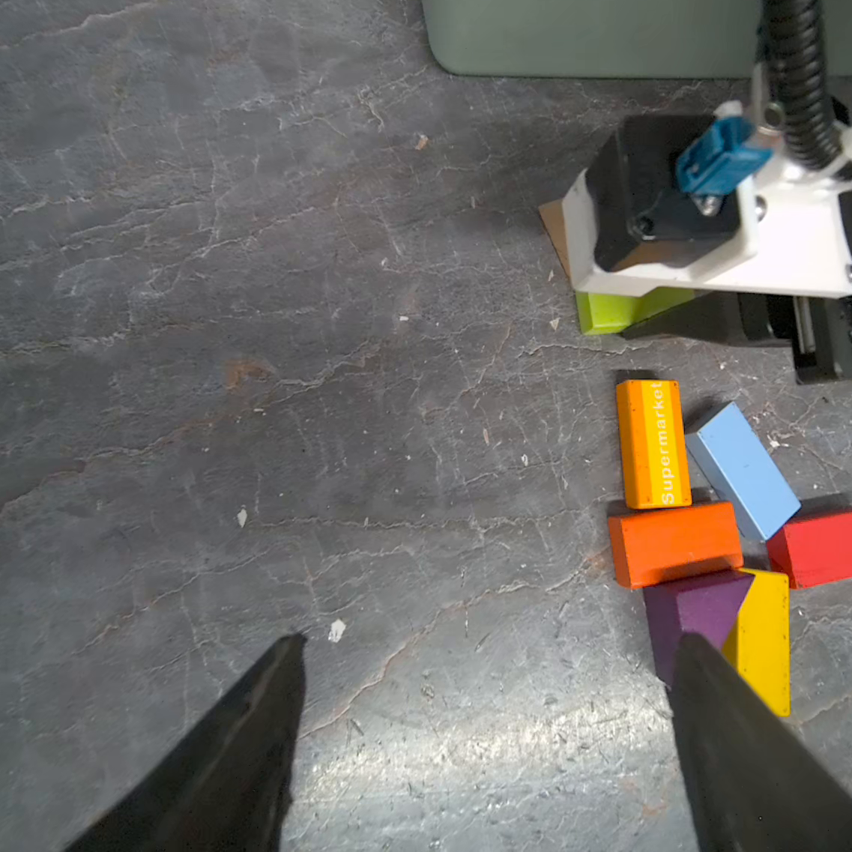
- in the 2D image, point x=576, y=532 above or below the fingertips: above
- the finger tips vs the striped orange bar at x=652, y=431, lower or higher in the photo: lower
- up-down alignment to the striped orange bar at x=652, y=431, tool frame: down by 39 millimetres
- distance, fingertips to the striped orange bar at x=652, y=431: 170 millimetres
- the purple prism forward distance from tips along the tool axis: 93 millimetres
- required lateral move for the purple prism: right
